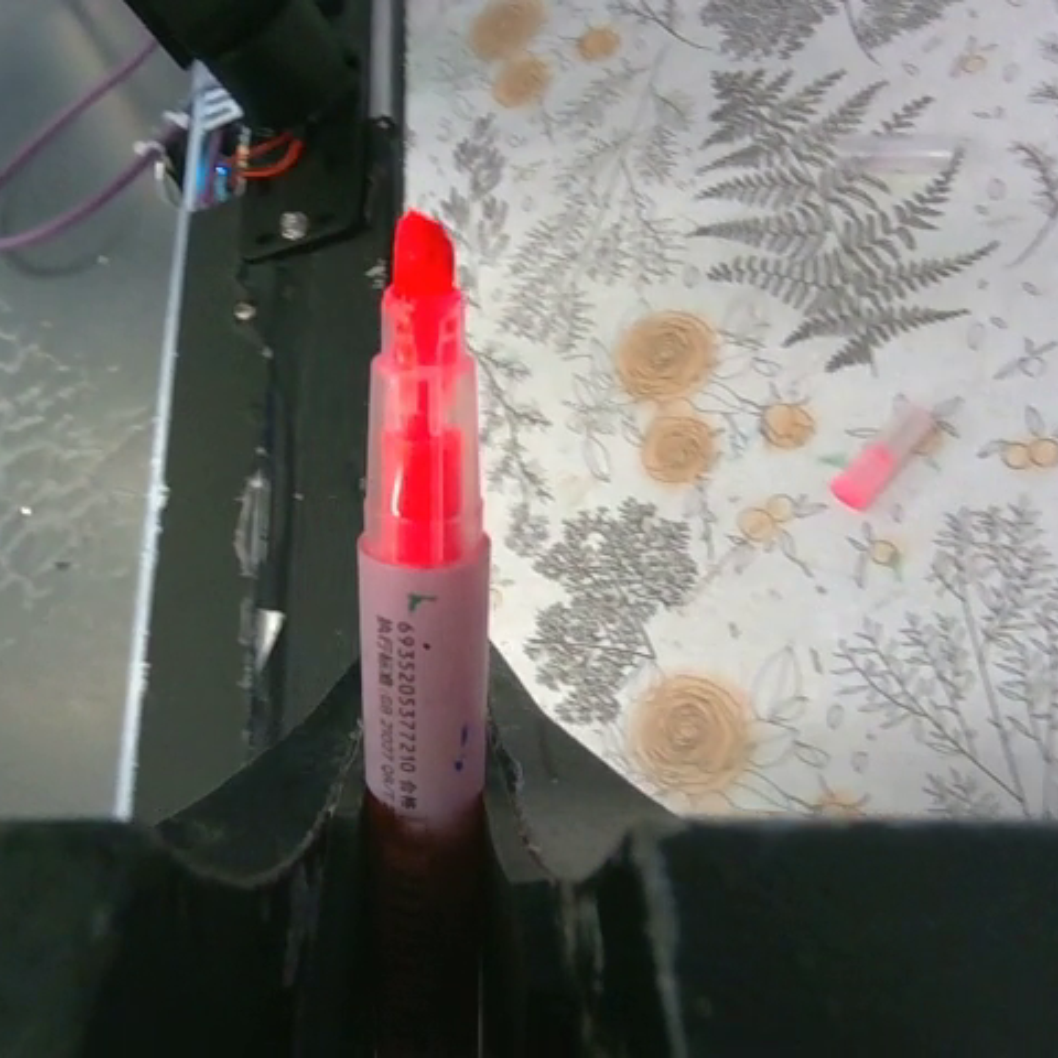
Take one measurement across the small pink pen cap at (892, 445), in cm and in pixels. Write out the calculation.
Actual size: about 4.3 cm
Endpoints: (843, 503), (924, 408)
Size in pixels = sqrt((924 - 843)^2 + (503 - 408)^2) = 125 px
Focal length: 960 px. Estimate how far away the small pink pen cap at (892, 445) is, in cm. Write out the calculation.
Depth = focal length * actual size / size in pixels = 960 * 4.3 / 125 = 33.0 cm
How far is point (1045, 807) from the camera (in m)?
0.27
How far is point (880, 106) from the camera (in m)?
0.37
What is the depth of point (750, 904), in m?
0.03
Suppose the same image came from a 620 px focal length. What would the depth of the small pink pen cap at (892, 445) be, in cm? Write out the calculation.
Depth = focal length * actual size / size in pixels = 620 * 4.3 / 125 = 21.3 cm
